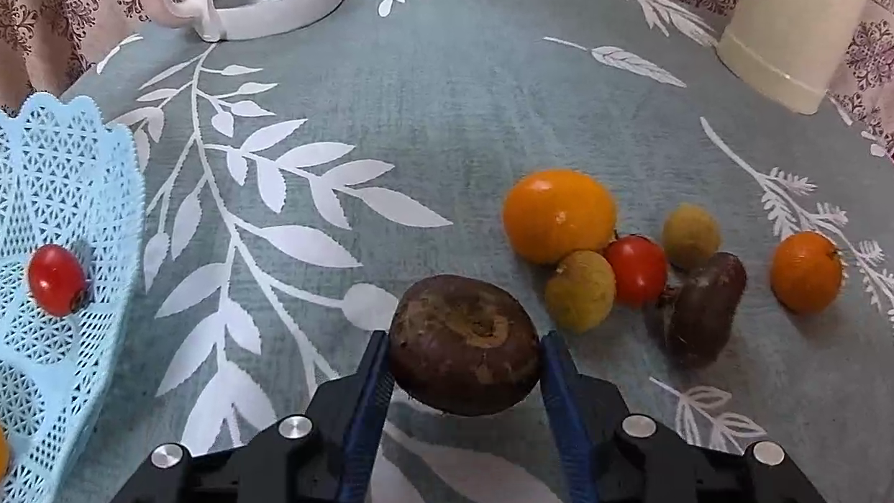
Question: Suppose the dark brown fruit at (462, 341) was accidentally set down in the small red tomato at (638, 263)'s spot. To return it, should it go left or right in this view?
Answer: Left

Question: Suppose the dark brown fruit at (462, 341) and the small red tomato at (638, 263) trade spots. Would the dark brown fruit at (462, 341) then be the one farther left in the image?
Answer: No

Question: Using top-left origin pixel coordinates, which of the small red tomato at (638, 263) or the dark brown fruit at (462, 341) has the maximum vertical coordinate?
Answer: The dark brown fruit

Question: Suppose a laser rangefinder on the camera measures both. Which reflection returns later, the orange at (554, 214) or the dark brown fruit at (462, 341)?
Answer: The orange

